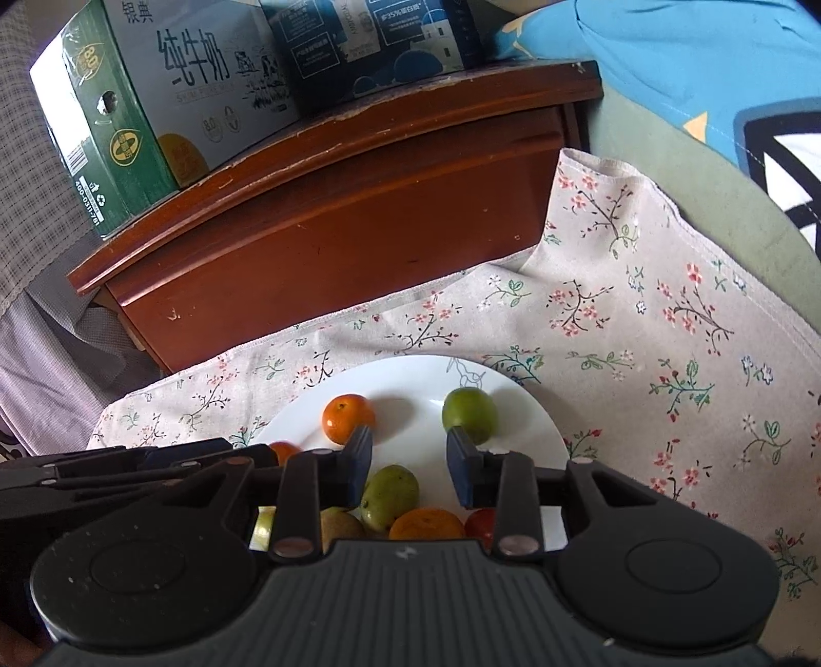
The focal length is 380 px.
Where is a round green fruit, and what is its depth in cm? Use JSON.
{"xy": [470, 414], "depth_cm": 19.0}
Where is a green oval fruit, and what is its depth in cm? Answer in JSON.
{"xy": [389, 495], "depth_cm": 17.6}
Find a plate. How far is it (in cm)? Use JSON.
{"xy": [410, 379], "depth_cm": 25.0}
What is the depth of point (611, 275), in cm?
25.0
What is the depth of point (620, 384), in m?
0.200
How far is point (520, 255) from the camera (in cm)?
30.1
